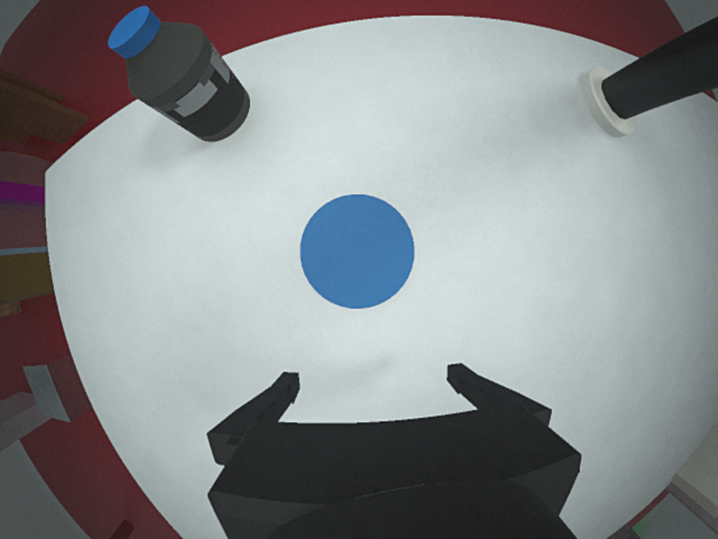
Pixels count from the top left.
The vector from the bottle at 181,74 to the coaster at 357,250 has a length of 6.9 in.
The scene depth at the coaster at 357,250 is 8.5 in.
Looking through the camera, the bottle at 181,74 is about 4.5 in away.
The spot at 466,167 sits 8.5 in from the camera.
Measured from the camera, the spot at 585,326 is 9.1 in away.
